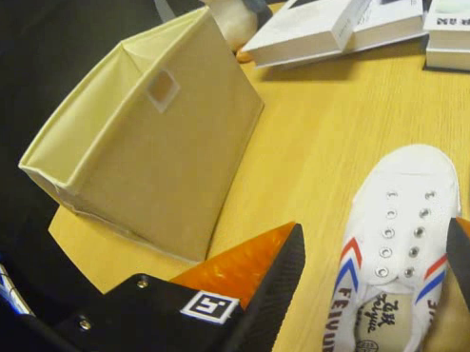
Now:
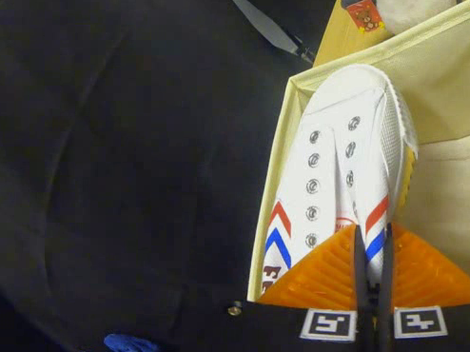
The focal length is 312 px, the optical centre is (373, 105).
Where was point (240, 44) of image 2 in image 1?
hidden
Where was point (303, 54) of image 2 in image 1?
hidden
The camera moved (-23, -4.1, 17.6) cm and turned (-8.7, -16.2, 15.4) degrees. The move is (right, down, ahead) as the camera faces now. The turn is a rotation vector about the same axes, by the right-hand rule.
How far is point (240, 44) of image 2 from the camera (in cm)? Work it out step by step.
Same point in image 1: hidden, so can't triangulate
Estimated depth ≈ 83.2 cm
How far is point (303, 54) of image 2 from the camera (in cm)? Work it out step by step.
Same point in image 1: hidden, so can't triangulate
Estimated depth ≈ 104.1 cm
